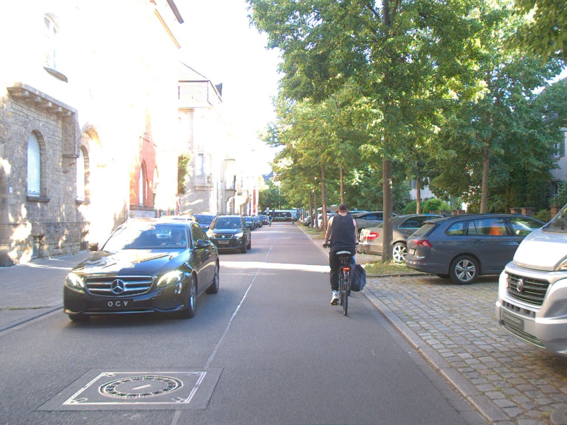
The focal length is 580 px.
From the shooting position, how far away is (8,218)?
16.9 meters

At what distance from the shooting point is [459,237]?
12614mm

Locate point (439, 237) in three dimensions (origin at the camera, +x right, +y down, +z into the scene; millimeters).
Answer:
(3420, 533, 12657)

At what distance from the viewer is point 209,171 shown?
5937 centimetres

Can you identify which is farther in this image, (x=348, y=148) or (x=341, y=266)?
(x=348, y=148)

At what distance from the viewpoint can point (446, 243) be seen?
12.6m

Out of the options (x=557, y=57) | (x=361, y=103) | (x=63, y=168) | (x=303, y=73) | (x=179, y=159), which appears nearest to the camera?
(x=557, y=57)

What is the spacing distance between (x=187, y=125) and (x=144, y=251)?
5098cm

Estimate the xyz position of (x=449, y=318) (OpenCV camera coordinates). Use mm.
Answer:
(2411, 1462, 8396)

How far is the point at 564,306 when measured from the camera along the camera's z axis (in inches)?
193

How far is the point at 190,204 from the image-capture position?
194ft

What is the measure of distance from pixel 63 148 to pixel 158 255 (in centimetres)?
1342

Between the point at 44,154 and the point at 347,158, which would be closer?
the point at 44,154

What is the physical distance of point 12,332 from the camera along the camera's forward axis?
8175 millimetres

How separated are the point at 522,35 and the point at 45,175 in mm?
17578

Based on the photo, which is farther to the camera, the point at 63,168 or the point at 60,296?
the point at 63,168

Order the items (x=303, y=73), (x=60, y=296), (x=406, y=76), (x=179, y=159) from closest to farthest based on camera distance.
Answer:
(x=60, y=296) → (x=303, y=73) → (x=406, y=76) → (x=179, y=159)

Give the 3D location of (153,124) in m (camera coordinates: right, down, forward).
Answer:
(-7.41, -4.76, 33.45)

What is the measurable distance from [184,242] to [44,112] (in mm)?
10945

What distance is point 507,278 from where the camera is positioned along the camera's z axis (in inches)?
239

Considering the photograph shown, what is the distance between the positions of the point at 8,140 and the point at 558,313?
16.0 metres

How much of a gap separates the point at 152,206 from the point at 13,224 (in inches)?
634

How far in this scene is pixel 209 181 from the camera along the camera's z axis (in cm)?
5904
